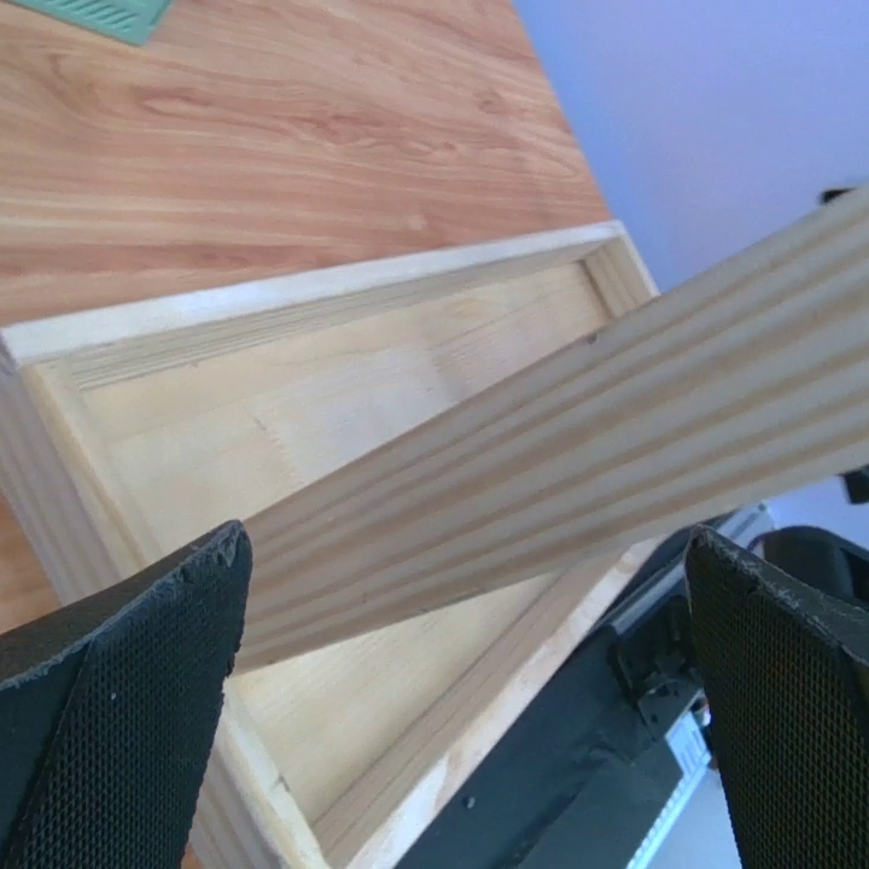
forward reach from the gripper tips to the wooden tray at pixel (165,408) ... 0.15 m.
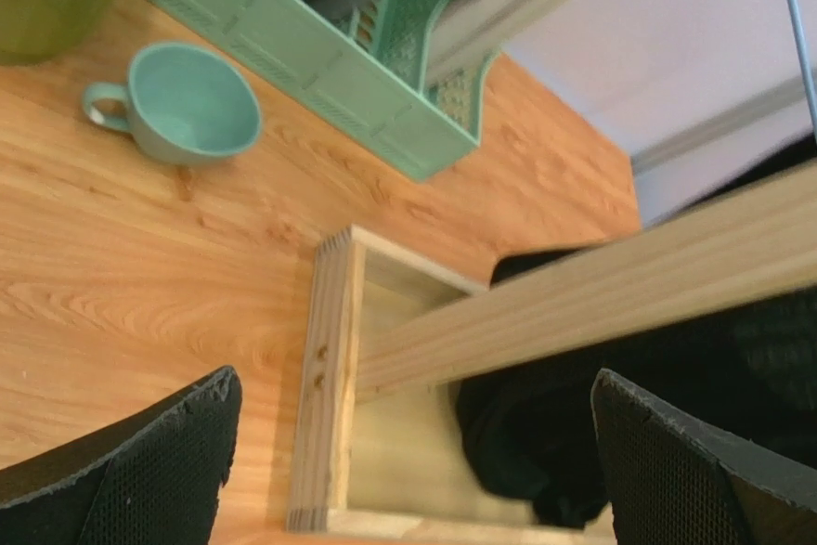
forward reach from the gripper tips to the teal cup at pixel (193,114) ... 0.32 m.
